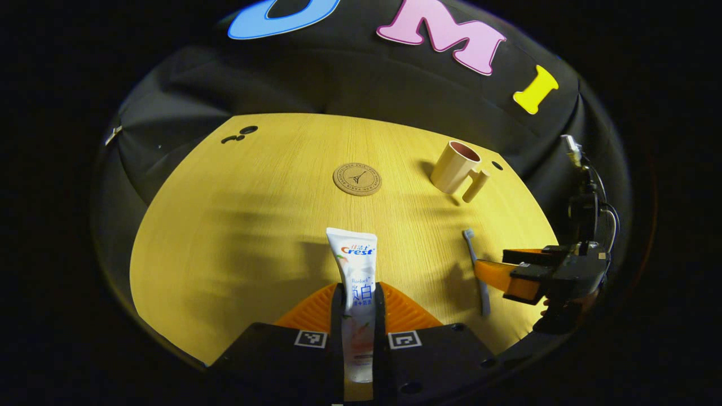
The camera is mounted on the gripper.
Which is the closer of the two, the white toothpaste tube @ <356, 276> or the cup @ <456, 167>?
The white toothpaste tube

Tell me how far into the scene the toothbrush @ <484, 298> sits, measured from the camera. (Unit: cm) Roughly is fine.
21 centimetres

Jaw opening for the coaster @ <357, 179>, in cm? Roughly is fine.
9 centimetres

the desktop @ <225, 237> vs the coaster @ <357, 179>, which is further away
The coaster

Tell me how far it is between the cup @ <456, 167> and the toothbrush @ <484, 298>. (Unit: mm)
273 millimetres

